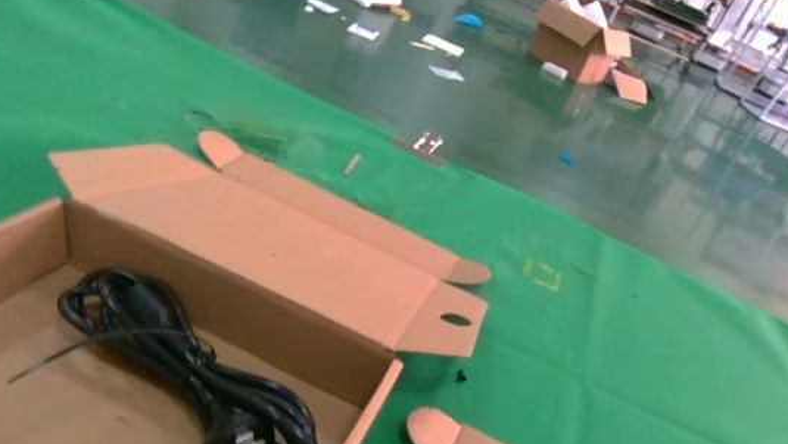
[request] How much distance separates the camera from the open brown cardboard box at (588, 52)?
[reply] roughly 399.3 centimeters
